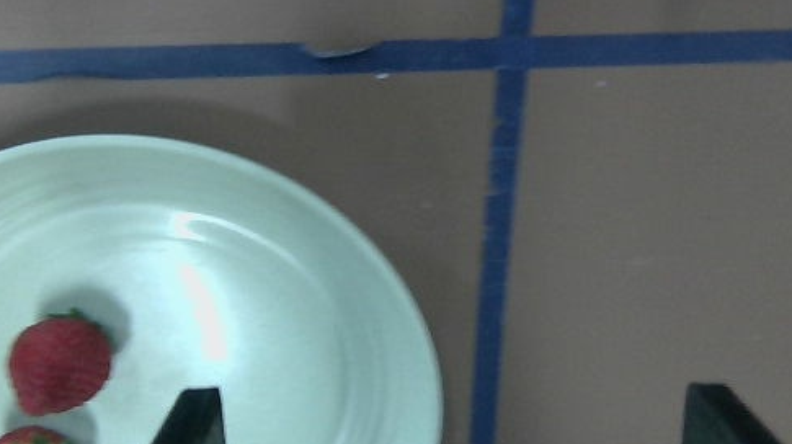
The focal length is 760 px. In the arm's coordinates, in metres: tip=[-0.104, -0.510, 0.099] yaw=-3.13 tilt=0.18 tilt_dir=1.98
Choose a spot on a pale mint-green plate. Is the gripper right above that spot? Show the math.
Pale mint-green plate: pixel (229, 281)
Going straight down, the gripper lands at: (415, 224)
Error right in the picture ≈ -0.062 m
Error up in the picture ≈ -0.015 m
Picture right, in the arm's axes = (cos(yaw), sin(yaw)) = (cos(-3.13), sin(-3.13)) = (-1.000, -0.012)
Picture up, in the arm's axes = (-sin(yaw), cos(yaw)) = (0.012, -1.000)
Move = error right · picture right + error up · picture up = -0.062 · (-1.000, -0.012) + (-0.015) · (0.012, -1.000) = (0.062, 0.016) m
Goal = tip + move = (-0.104, -0.510) + (0.062, 0.016) = (-0.042, -0.494) m
Distance to move = √(0.062² + 0.016²) = 0.064 m
Lined up (within 0.02 m)? 0.064 ≥ 0.02, so no
